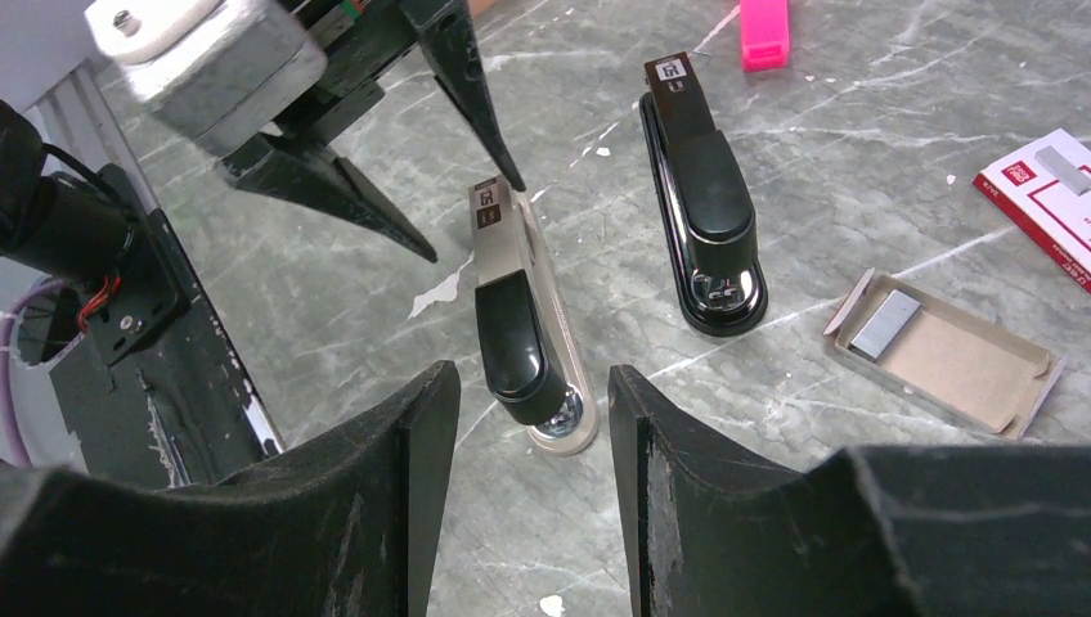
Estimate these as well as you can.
> Could you tell me whether the small box seen at 952,360 would fit into a gap 3 in wide? True or false?
true
> Work out how far the small box seen at 952,360 is from the camera's viewpoint. Roughly is fine.
9 in
